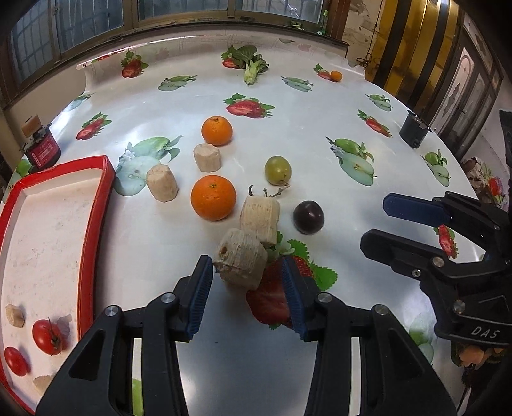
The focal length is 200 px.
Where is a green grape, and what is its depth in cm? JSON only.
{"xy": [278, 169], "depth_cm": 17.5}
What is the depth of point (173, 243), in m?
0.151
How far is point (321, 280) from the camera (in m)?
0.143
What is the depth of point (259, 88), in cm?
32.7
